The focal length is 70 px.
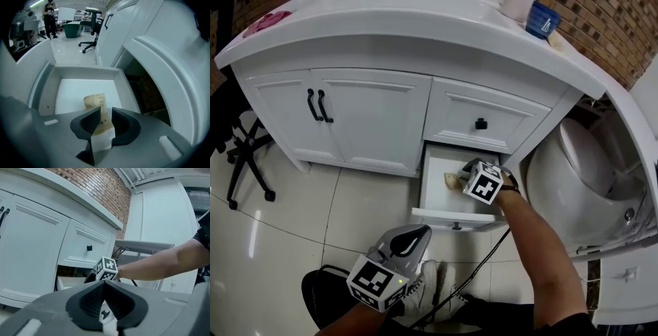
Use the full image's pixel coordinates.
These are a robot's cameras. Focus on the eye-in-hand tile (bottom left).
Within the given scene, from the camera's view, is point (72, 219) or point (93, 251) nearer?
point (72, 219)

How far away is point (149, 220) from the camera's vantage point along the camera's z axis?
1041 mm

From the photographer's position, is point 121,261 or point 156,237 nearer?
point 156,237

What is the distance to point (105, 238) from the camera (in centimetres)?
43.4

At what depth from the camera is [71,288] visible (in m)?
0.07

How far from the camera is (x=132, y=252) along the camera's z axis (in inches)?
45.25

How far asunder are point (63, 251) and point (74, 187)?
0.30m

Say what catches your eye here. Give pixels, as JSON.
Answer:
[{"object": "vanity", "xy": [33, 236]}]

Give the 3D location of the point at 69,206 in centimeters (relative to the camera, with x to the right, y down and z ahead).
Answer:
(-16.4, -21.2, 25.2)

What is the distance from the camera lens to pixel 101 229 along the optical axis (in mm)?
398

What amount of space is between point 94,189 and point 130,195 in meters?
1.11

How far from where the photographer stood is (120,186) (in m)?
1.03

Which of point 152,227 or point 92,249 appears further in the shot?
point 152,227

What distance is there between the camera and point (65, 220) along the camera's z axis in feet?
0.84

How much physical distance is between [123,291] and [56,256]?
303mm

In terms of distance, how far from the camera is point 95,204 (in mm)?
303

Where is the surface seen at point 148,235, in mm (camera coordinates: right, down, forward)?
(745, -267, 1038)

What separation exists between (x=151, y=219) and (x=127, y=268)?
124.0 cm
